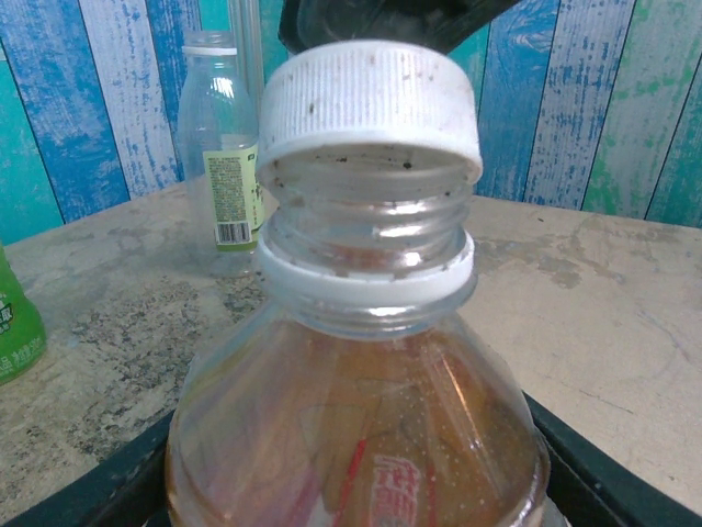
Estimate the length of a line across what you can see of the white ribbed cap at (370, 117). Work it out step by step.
Actual size ≈ 1.6 cm
Edges: (370, 165), (371, 41)
Apparent size = sqrt((371 - 370)^2 + (165 - 41)^2) = 124 px
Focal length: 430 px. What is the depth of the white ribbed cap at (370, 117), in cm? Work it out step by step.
Depth = focal length * actual size / apparent size = 430 * 1.6 / 124 = 5.5 cm
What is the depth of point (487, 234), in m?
0.49
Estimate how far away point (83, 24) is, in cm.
49.6
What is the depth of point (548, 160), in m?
0.61
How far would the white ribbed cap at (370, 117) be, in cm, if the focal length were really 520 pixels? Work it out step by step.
Depth = focal length * actual size / apparent size = 520 * 1.6 / 124 = 6.7 cm
